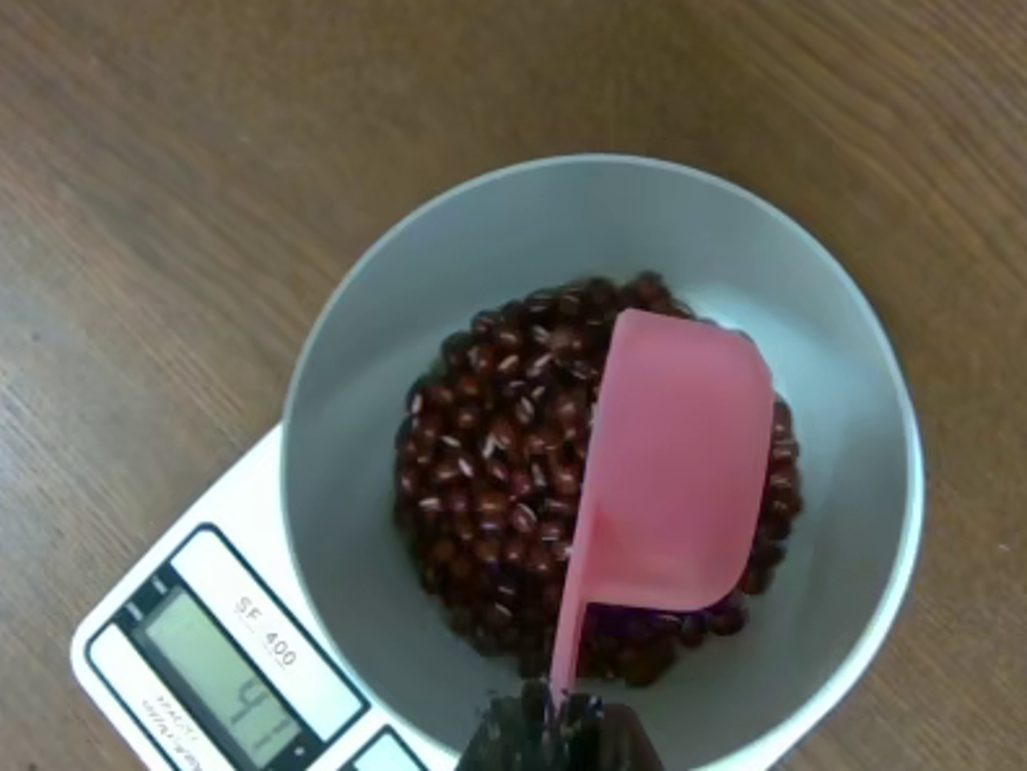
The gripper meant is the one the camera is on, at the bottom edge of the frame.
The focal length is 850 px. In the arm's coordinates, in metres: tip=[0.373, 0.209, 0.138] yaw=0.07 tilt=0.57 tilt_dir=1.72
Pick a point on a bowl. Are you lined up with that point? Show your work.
Bowl: pixel (558, 219)
Going straight down, the gripper lands at: (598, 649)
Gap right in the picture ≈ -0.008 m
Gap up in the picture ≈ 0.092 m
Picture right, in the arm's axes = (cos(yaw), sin(yaw)) = (cos(0.07), sin(0.07)) = (0.998, 0.070)
Picture up, in the arm's axes = (-sin(yaw), cos(yaw)) = (-0.070, 0.998)
Move = gap right × picture right + gap up × picture up = -0.008 × (0.998, 0.070) + 0.092 × (-0.070, 0.998) = (-0.014, 0.091) m
Goal = tip + move = (0.373, 0.209) + (-0.014, 0.091) = (0.359, 0.300) m
Distance to move = √((-0.014)² + 0.091²) = 0.092 m
Lined up (within 0.02 m)? 0.092 ≥ 0.02, so no
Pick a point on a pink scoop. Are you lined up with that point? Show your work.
Pink scoop: pixel (683, 408)
Going straight down, the gripper lands at: (598, 649)
Gap right in the picture ≈ 0.014 m
Gap up in the picture ≈ 0.041 m
Picture right, in the arm's axes = (cos(yaw), sin(yaw)) = (cos(0.07), sin(0.07)) = (0.998, 0.070)
Picture up, in the arm's axes = (-sin(yaw), cos(yaw)) = (-0.070, 0.998)
Move = gap right × picture right + gap up × picture up = 0.014 × (0.998, 0.070) + 0.041 × (-0.070, 0.998) = (0.011, 0.042) m
Goal = tip + move = (0.373, 0.209) + (0.011, 0.042) = (0.384, 0.251) m
Distance to move = √(0.011² + 0.042²) = 0.043 m
Lined up (within 0.02 m)? 0.043 ≥ 0.02, so no
